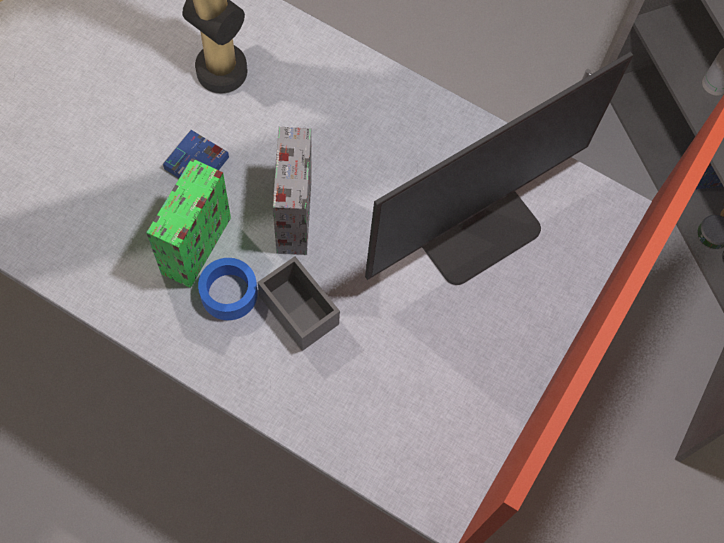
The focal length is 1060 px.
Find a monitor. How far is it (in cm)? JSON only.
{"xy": [483, 183], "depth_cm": 184.6}
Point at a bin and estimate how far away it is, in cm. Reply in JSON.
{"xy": [298, 302], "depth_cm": 197.3}
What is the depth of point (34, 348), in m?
2.584
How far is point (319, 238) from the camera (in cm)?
202.7
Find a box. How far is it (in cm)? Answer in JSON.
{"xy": [293, 190], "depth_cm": 183.5}
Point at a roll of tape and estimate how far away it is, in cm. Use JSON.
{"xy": [223, 270], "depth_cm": 196.7}
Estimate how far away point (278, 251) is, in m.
2.001
